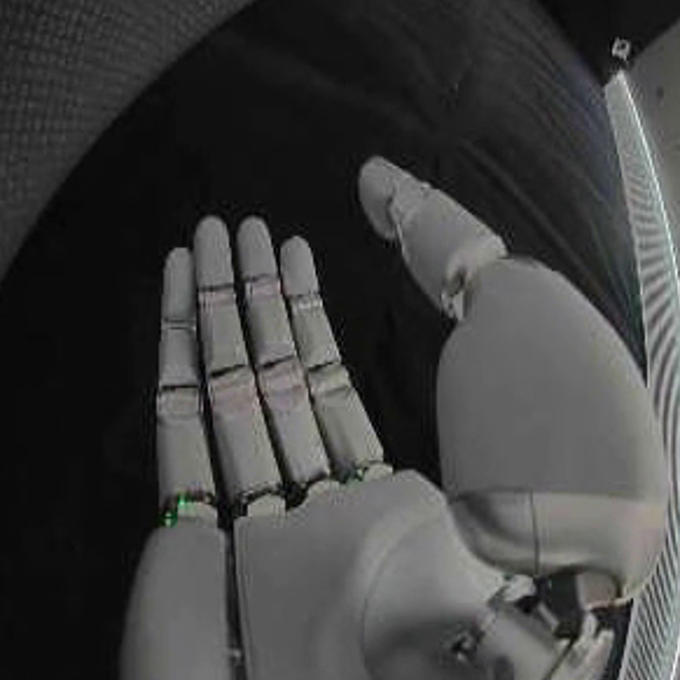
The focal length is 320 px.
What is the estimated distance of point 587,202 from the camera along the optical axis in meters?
1.247

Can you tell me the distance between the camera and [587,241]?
1.164m

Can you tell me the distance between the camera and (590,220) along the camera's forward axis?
3.999 feet

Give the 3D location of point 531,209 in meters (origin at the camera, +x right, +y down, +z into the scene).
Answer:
(0.736, -0.400, 1.023)

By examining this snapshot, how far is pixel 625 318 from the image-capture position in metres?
1.182

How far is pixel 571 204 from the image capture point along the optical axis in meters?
1.164

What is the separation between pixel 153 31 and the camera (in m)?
0.186

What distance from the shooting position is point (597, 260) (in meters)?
1.169

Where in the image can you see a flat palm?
(309, 438)

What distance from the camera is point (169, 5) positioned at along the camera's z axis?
18.2 centimetres

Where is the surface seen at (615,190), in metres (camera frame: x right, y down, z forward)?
(1.795, -0.759, 1.446)
